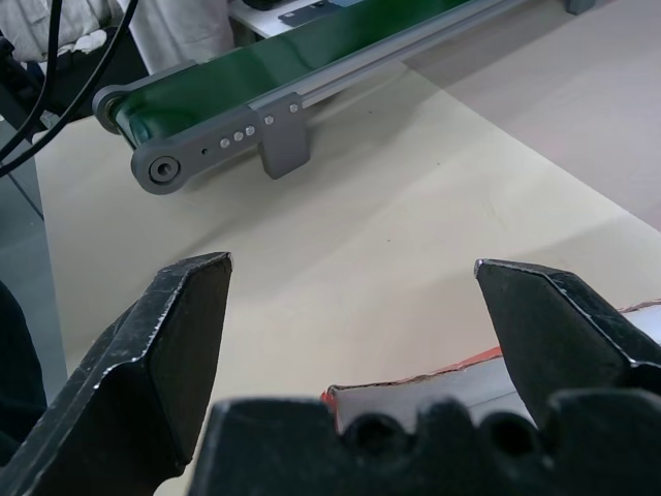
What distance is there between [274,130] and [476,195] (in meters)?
0.168

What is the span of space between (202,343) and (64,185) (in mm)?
380

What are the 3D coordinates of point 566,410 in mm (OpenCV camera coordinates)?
(30, 20, 50)

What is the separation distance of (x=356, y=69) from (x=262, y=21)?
0.539 meters

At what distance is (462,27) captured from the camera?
0.424 meters

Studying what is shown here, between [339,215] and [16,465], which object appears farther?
[339,215]

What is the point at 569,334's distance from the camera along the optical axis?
0.070 metres

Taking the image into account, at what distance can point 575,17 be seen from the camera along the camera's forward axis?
1.540 feet

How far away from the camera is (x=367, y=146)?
364 mm

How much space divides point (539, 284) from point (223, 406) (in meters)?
0.063

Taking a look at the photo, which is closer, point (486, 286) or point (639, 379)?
point (639, 379)

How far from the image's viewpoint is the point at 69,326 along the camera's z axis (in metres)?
0.276

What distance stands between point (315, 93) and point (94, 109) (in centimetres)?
18.2

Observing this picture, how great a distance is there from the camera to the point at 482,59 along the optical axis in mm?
431

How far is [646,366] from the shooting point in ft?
0.196

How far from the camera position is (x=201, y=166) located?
30.9 centimetres

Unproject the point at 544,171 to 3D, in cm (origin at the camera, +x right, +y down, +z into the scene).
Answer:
(17.2, -6.0, 31.9)

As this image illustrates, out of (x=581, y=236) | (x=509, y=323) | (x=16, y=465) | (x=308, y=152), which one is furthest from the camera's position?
(x=308, y=152)

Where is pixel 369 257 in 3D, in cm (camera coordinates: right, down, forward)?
(3.0, 0.7, 28.2)

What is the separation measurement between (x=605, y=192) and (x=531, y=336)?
0.906 feet

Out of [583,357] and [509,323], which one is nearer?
[583,357]

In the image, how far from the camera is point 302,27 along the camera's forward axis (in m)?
0.378

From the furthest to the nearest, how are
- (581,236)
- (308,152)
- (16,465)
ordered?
(308,152) → (581,236) → (16,465)
